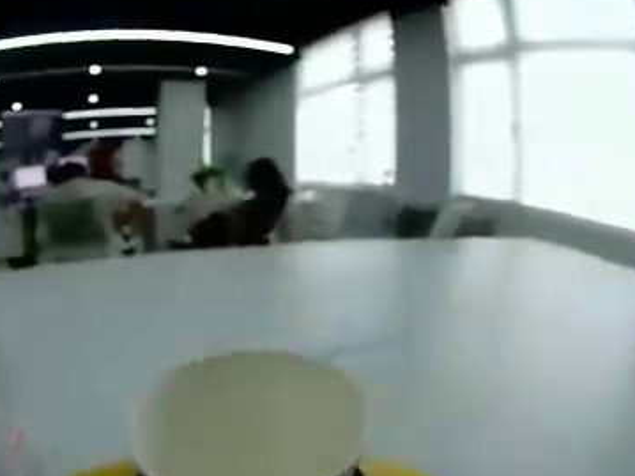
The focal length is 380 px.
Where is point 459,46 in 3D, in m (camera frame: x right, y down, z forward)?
(1.176, -1.542, 2.578)

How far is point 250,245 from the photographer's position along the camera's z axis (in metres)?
2.502

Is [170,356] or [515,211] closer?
[170,356]

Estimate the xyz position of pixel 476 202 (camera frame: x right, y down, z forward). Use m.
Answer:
(1.199, -0.298, 2.647)

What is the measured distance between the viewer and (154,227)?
2.706m

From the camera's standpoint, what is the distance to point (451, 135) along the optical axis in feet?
9.065

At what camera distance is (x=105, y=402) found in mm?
243

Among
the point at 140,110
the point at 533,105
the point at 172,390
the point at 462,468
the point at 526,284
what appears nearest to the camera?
the point at 172,390

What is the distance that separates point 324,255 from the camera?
35.06 inches

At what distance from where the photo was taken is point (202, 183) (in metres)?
3.267

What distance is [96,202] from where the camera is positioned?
5.669 ft

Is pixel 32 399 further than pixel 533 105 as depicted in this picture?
No

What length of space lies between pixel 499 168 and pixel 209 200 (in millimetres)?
2303

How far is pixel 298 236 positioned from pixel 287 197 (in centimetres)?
60.5

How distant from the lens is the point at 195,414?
0.086 metres

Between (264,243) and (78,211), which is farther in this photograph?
(264,243)

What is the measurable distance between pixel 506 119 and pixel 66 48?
15.563ft

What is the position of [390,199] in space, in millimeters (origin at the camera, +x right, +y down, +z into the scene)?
(512, -280, 2614)

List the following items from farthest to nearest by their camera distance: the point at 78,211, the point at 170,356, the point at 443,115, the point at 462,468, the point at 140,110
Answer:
the point at 140,110
the point at 443,115
the point at 78,211
the point at 170,356
the point at 462,468

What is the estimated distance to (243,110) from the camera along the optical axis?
5560 millimetres

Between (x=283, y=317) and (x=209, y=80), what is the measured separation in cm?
568.1

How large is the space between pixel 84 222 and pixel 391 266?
1.667 metres

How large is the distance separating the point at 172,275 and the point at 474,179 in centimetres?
255.0
